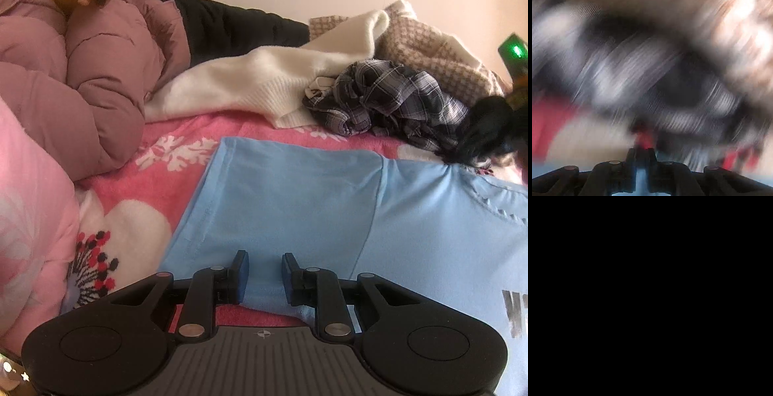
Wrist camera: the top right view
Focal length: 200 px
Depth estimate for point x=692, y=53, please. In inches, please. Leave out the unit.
4.4
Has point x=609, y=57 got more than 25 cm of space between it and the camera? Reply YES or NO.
NO
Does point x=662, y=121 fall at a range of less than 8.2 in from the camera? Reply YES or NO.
YES
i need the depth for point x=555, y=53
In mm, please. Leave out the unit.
109
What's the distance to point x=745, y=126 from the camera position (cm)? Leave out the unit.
14.0
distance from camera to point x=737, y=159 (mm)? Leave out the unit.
144
